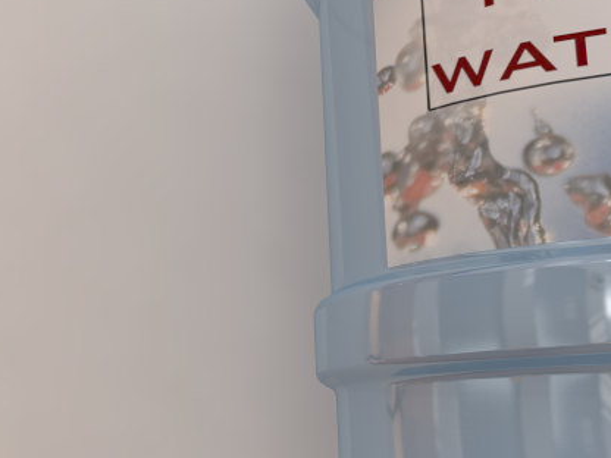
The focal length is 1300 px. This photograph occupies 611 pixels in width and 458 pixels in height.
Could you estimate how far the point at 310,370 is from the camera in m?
0.94

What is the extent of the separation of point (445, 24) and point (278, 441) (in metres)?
0.41

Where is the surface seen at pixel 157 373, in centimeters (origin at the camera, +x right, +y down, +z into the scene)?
(-10, 10, 93)

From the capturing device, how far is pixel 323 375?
0.69m

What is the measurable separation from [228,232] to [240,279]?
4cm

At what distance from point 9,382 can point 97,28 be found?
0.27 m

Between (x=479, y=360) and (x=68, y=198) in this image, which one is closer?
(x=479, y=360)

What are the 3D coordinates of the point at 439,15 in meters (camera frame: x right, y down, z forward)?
(0.06, -0.10, 0.62)

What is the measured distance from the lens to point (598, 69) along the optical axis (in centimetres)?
57

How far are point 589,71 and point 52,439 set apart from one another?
1.62 feet

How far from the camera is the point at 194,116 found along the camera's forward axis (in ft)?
3.16

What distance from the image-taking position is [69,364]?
3.01ft

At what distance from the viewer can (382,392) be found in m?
0.64

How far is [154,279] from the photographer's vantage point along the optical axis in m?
0.94

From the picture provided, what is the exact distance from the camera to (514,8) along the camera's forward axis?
0.59 meters

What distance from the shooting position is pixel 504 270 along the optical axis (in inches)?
22.5

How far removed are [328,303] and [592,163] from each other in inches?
6.5

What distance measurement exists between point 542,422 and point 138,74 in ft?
1.62

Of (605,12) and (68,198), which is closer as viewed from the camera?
(605,12)

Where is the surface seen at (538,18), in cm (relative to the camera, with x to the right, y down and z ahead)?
(10, -9, 59)
